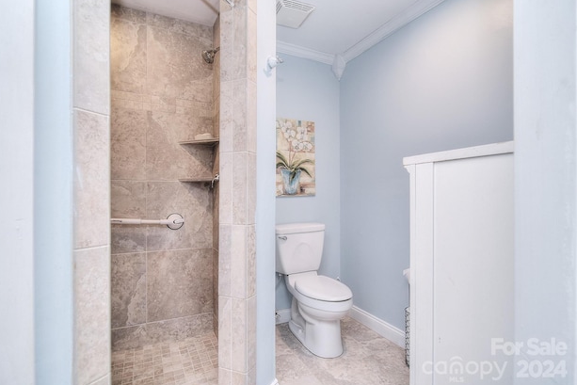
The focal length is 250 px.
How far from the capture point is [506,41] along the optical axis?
4.40 feet

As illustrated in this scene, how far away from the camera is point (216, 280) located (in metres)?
1.98

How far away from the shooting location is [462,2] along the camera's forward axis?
5.08 ft

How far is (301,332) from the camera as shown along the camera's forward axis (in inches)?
77.9

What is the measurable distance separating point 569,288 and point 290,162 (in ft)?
6.50

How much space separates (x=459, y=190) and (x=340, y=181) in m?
1.67

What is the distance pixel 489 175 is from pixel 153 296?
2.13m

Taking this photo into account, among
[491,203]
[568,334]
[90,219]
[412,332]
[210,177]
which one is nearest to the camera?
[568,334]

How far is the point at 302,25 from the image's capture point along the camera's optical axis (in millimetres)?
2044

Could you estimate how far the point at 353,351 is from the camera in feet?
6.01

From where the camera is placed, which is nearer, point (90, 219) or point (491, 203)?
point (90, 219)

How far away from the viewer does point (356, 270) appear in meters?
2.33

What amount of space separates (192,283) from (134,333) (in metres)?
0.50

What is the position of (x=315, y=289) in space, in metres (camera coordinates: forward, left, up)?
(1.80, -0.19, -0.69)

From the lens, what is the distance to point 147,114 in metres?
1.88

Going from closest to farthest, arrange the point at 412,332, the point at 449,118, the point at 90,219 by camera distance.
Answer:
the point at 90,219, the point at 412,332, the point at 449,118

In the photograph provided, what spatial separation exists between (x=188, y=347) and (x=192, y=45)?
2.30 metres

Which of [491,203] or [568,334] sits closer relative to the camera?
[568,334]

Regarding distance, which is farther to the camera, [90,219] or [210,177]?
[210,177]

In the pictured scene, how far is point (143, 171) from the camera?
6.14 feet

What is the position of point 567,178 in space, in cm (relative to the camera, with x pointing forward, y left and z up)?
(43, -47, 2)

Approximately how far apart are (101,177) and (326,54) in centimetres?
236

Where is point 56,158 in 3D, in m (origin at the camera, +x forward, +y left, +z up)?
(0.54, 0.50, 0.07)
